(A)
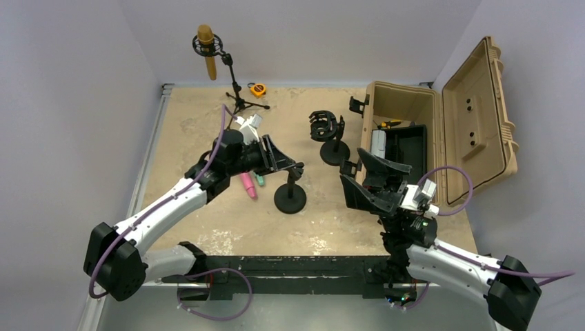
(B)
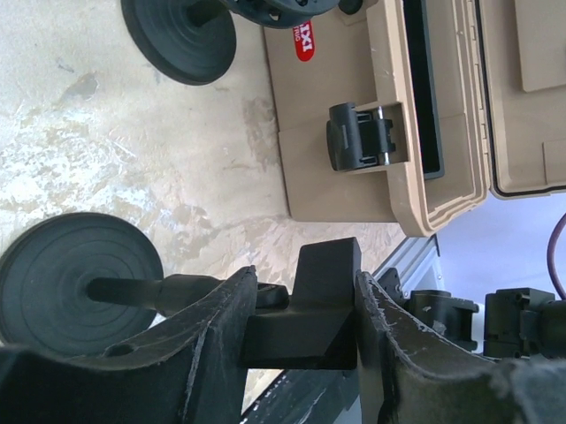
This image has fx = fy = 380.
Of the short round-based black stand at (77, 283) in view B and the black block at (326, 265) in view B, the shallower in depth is the black block.
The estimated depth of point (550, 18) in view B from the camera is 17 inches.
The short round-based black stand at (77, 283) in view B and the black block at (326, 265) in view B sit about 8 inches from each other.
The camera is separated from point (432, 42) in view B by 19 inches.
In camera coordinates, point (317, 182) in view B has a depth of 16 inches.
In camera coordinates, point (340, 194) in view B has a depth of 15 inches.
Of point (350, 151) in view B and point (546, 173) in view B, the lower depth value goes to point (350, 151) in view B.
